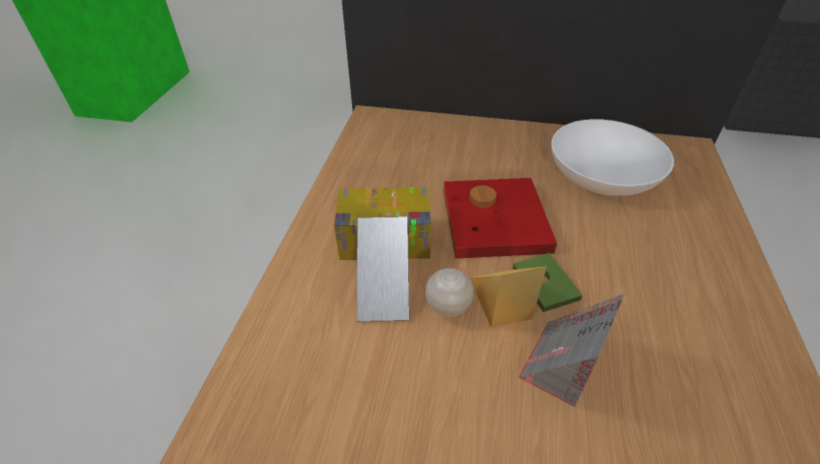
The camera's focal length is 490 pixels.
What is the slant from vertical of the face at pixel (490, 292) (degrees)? 0
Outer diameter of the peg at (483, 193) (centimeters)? 3.8
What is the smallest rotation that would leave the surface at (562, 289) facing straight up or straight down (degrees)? 0
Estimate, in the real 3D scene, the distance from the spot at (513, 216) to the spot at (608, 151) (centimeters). 25.3
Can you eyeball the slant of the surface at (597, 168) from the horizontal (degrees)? 0
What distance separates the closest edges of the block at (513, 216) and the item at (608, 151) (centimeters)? 4.3
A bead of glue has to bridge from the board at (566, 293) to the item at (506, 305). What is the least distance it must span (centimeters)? 0.9
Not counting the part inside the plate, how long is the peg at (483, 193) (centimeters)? 1.0
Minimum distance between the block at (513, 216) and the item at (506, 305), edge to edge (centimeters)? 2.6
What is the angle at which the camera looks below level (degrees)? 44
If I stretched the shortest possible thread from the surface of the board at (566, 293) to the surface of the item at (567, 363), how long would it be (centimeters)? 1.4
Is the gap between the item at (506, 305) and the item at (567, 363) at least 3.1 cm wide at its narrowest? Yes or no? no
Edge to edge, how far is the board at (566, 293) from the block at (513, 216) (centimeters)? 0.7
